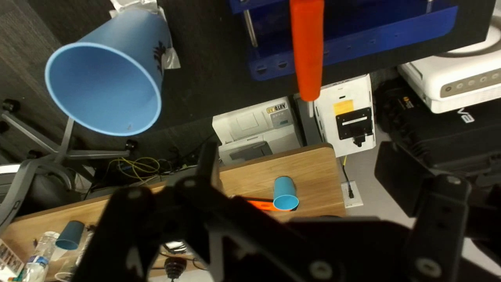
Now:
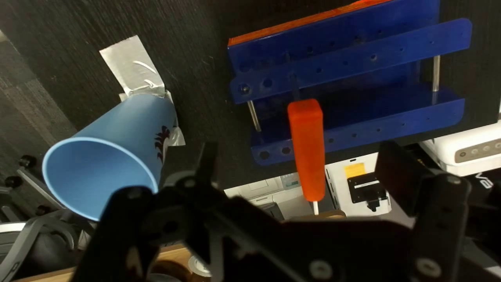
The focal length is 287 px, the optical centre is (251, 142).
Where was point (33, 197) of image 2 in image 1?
[23, 142]
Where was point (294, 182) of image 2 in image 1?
[284, 121]
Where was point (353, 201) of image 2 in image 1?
[340, 138]
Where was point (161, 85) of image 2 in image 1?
[153, 1]
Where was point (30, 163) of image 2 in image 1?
[14, 108]
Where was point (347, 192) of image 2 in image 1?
[335, 129]
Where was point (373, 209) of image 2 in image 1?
[359, 144]
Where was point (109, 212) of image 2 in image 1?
on the gripper
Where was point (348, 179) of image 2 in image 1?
[336, 116]
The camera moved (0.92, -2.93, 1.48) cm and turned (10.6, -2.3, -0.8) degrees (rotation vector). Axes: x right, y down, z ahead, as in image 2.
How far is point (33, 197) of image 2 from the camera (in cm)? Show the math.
Same point in image 1: (23, 142)
Lens distortion: small
Corrected for the turn = (23, 142) rotated by (-10.6, 2.3, 0.8) degrees = (37, 192)
Parallax in y = 192 − 197 = -5 px, too small to triangulate
Depth ≈ 160.4 cm
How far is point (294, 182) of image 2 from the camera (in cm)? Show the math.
Same point in image 1: (284, 121)
Lens distortion: small
Corrected for the turn = (284, 121) rotated by (-10.6, 2.3, 0.8) degrees = (296, 175)
Parallax in y = 175 − 182 = -7 px, too small to triangulate
Depth ≈ 130.5 cm
